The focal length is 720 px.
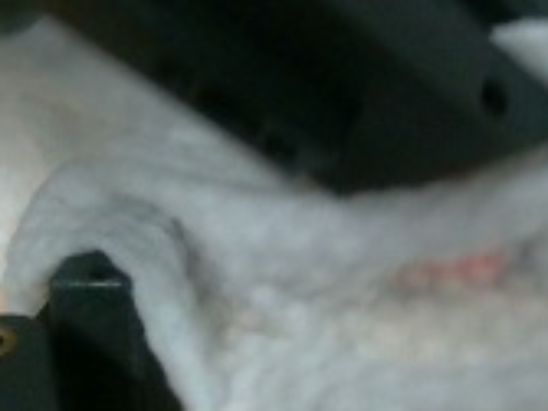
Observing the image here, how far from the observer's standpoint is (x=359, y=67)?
4.8 centimetres

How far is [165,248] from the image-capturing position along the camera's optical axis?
0.248 feet

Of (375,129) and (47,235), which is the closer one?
(375,129)

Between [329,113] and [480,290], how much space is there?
0.02m

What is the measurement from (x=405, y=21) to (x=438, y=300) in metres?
0.03

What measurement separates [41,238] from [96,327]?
0.64 inches

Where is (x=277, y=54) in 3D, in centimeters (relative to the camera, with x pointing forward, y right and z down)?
(5.0, 0.0, -1.1)

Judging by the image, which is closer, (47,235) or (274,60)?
(274,60)

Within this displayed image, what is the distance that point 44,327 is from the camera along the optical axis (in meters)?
0.08

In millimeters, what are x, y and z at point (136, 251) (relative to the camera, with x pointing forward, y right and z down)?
(76, -14, 5)

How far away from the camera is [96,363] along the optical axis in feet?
0.24

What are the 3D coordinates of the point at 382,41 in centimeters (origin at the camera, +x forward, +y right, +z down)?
(4.7, 0.7, -1.1)

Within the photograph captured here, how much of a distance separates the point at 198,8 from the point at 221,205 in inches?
1.08

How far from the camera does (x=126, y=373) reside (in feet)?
0.24

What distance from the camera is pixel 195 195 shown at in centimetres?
7.6

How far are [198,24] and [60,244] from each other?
0.04 m

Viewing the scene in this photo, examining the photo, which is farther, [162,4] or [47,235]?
[47,235]

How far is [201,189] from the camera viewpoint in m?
0.08

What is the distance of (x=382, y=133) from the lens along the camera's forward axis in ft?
0.17

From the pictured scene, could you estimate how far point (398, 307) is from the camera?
0.07 m
